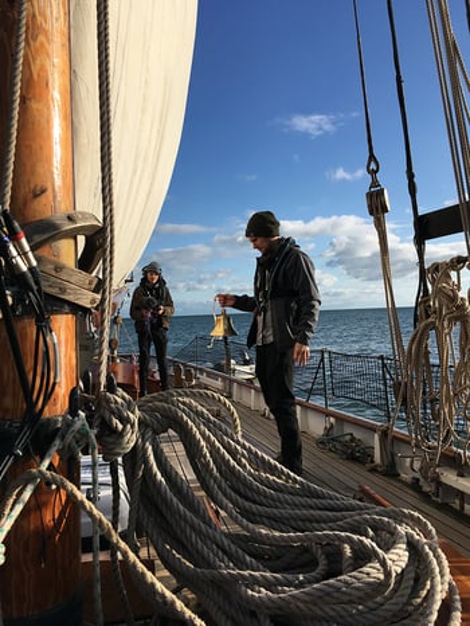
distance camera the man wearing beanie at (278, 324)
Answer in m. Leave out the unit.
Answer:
4.53
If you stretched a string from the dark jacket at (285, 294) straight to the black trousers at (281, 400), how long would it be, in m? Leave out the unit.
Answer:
0.75
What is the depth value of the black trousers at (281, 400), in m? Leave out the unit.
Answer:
4.52
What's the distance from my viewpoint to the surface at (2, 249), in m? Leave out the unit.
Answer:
2.48
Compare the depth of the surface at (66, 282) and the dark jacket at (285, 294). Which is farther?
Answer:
dark jacket at (285, 294)
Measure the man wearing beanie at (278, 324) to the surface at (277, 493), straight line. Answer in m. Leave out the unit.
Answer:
1.84
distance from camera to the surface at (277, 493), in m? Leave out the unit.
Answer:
2.85
